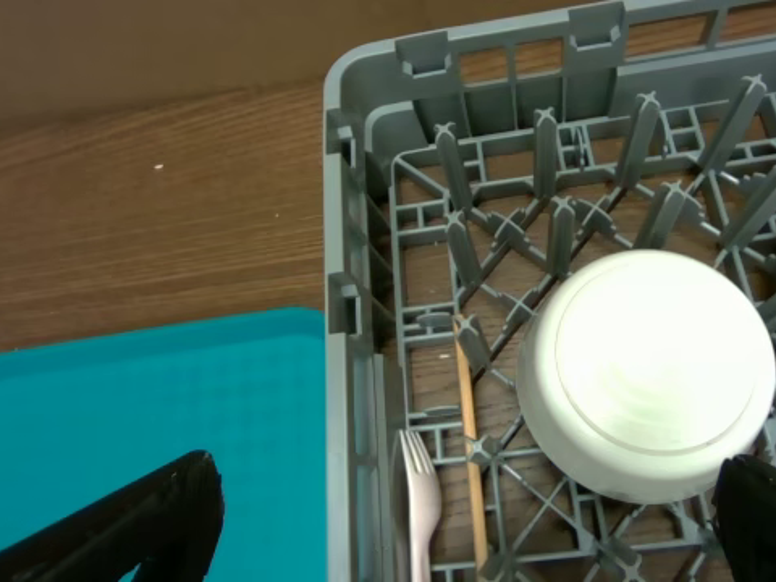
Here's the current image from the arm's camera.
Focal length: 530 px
**Question:** For alignment with the fork near [421, 501], how should the TCP move sideways and vertically in the tool frame, in inches? Count left and down as positive.
**Answer:** (1, 5)

**Question:** How far off are the gripper fingertips from the chopstick near [471, 437], in inches?
**Answer:** 8

**Question:** What depth does the camera see the fork near [421, 501] at, in inches?
**Answer:** 10

